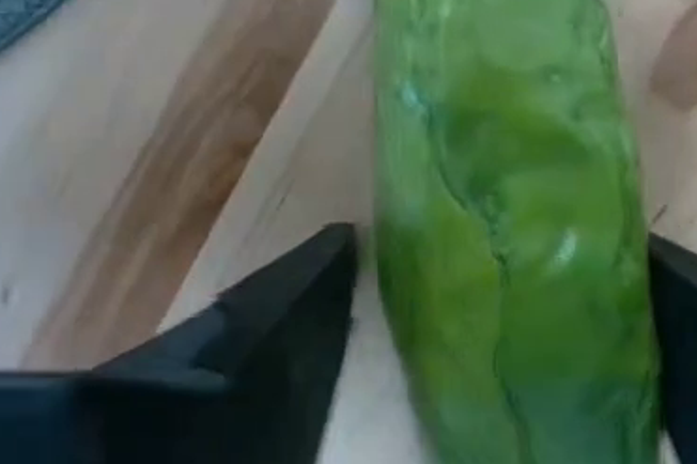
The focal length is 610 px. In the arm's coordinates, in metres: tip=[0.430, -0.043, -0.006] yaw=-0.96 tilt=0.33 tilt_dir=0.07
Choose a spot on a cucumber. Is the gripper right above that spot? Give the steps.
Cucumber: at (510, 226)
Going straight down, the gripper lands at: (498, 256)
Offset right in the image: about -0.006 m
Offset up in the image: about 0.012 m
Image right, in the arm's axes = (cos(yaw), sin(yaw)) = (cos(-0.96), sin(-0.96)) = (0.574, -0.819)
Image up, in the arm's axes = (-sin(yaw), cos(yaw)) = (0.819, 0.574)
Move = offset right * image right + offset up * image up = -0.006 * (0.574, -0.819) + 0.012 * (0.819, 0.574) = (0.006, 0.012) m
Goal = tip + move = (0.430, -0.043) + (0.006, 0.012) = (0.436, -0.031) m
Distance to move = sqrt(0.006^2 + 0.012^2) = 0.013 m
Lined up (within 0.02 m)? 0.013 < 0.02, so yes
